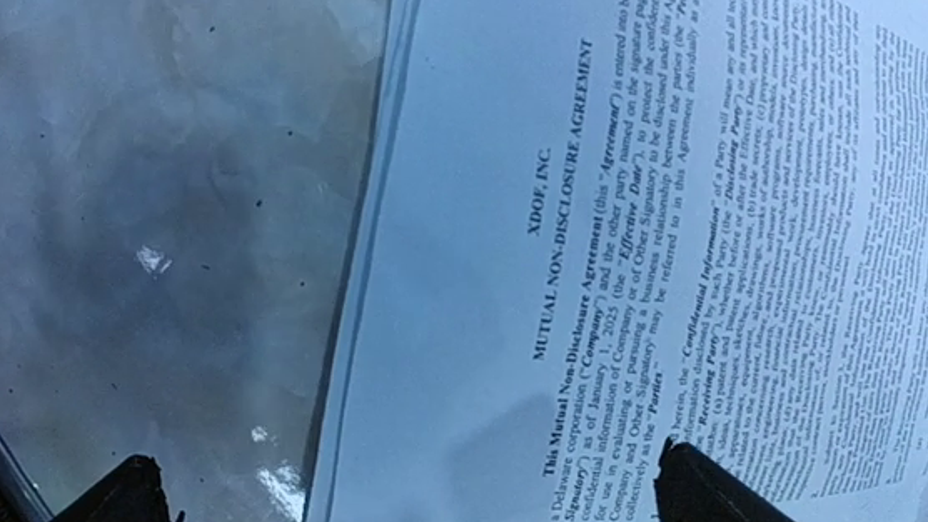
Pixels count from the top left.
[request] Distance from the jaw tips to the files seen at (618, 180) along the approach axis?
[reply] Close to 6.3 cm.
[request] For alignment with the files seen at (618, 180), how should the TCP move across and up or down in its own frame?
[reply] Move the gripper 5.2 cm to the right and 3.0 cm up.
